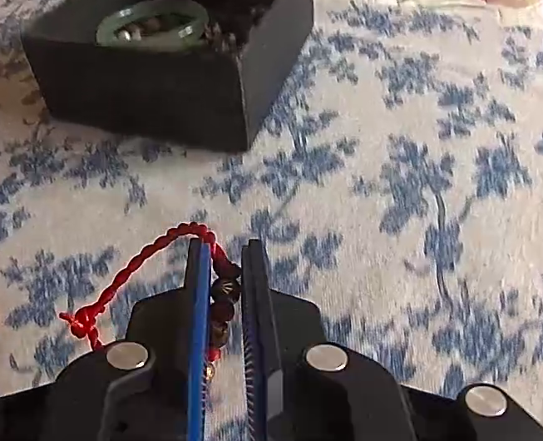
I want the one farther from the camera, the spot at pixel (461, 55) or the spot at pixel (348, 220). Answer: spot at pixel (461, 55)
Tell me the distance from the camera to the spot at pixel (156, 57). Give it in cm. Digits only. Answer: 21.8
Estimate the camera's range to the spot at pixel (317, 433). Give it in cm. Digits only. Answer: 7.6
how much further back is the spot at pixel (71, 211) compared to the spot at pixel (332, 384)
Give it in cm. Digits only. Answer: 15.3
